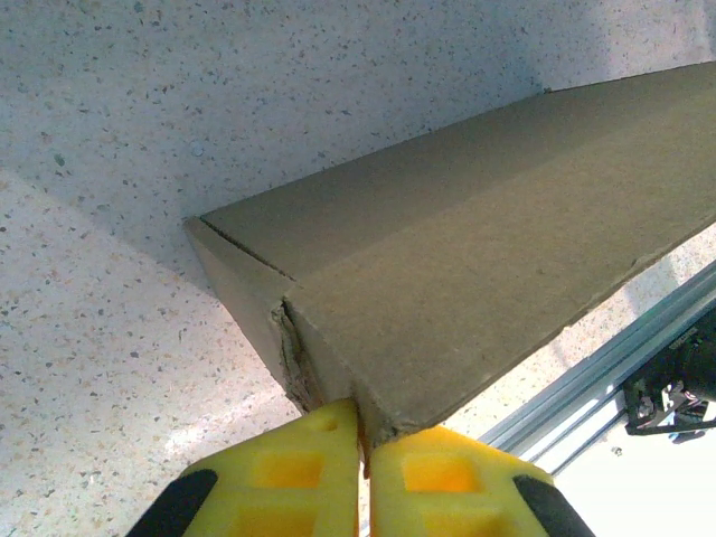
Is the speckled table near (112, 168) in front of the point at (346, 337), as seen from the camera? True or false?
false
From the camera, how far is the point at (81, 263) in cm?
22 cm
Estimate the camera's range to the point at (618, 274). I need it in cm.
10 cm
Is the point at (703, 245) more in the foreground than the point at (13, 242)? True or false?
false
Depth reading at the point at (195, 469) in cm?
6 cm
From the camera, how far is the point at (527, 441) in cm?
39 cm
